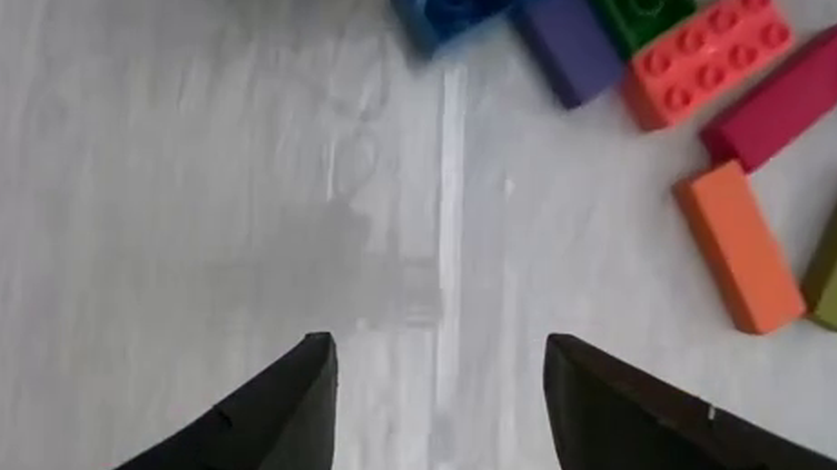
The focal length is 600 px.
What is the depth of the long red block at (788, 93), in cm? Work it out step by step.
Physical span ≈ 2.7 cm
Edges: (773, 74), (812, 124)
Span in pixels = √((812 - 773)² + (124 - 74)²) = 63 px
Depth = focal length · physical span / span in pixels = 600 · 2.7 / 63 = 25.7 cm
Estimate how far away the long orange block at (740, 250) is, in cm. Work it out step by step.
Physical span ≈ 7.3 cm
Edges: (705, 173), (777, 328)
Span in pixels = √((777 - 705)² + (328 - 173)²) = 171 px
Depth = focal length · physical span / span in pixels = 600 · 7.3 / 171 = 25.6 cm
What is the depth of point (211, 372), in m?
0.238
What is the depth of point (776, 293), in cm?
24.8
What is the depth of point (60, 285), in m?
0.231
